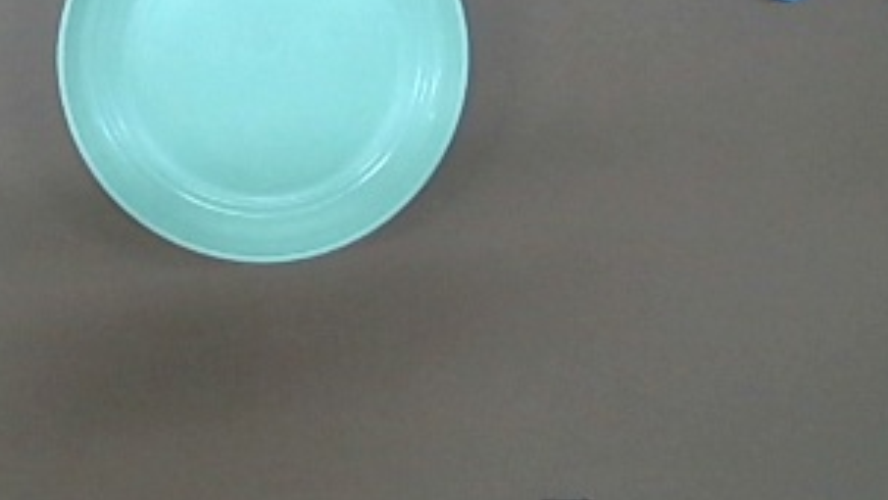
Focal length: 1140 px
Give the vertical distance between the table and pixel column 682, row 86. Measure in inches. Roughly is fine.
Its height is 0 inches.
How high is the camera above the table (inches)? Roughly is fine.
It's 22 inches up.
